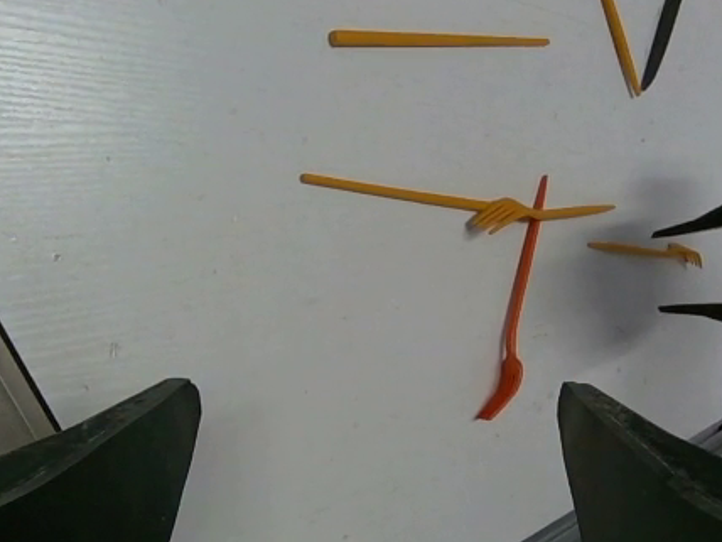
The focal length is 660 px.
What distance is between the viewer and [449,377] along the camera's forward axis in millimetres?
423

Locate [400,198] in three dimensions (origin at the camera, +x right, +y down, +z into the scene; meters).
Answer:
(0.023, -0.042, 0.388)

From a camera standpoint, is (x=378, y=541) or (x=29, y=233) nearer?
(x=29, y=233)

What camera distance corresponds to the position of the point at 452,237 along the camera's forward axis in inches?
16.42

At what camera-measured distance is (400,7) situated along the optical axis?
0.38 m

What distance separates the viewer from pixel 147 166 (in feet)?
0.97

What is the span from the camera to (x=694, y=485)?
0.08 metres

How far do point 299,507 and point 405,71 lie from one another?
25.1 cm

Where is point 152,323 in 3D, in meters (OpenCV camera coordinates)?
(-0.093, 0.024, 0.300)

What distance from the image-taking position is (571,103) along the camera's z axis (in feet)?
1.60

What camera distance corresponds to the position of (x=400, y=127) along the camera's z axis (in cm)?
38.6

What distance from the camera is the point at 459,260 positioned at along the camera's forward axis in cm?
42.3

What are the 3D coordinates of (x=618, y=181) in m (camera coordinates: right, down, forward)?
(0.211, -0.073, 0.537)

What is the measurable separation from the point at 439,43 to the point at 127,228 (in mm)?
216

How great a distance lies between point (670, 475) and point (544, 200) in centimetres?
40.1

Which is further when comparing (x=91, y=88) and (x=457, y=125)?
(x=457, y=125)

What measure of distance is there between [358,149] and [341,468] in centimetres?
17.8

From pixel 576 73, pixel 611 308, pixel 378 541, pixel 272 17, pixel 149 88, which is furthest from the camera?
pixel 611 308

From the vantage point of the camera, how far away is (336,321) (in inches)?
14.32

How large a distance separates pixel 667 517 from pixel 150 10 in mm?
285

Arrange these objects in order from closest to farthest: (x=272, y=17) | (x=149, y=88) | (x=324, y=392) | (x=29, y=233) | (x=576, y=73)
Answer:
1. (x=29, y=233)
2. (x=149, y=88)
3. (x=272, y=17)
4. (x=324, y=392)
5. (x=576, y=73)

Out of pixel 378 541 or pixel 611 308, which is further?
pixel 611 308

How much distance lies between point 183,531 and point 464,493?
0.663 ft
